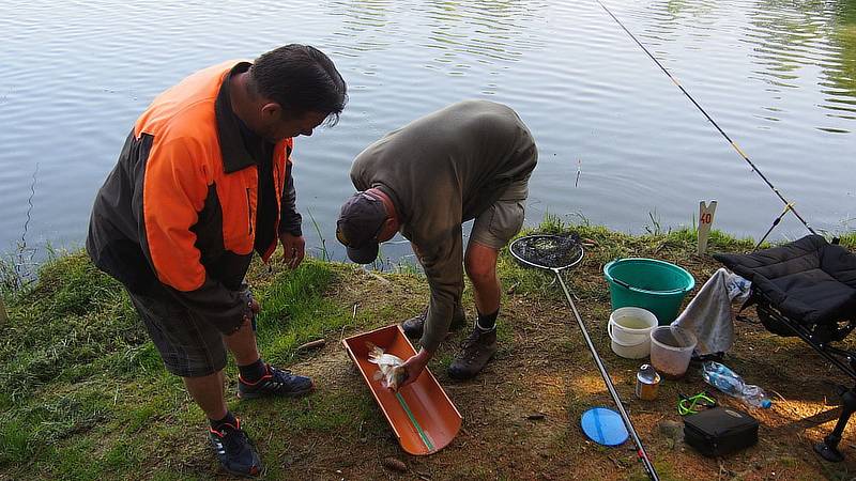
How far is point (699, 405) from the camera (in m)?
2.69
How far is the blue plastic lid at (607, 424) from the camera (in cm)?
257.2
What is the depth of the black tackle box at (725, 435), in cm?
239.8
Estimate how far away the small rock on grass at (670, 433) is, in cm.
253.7
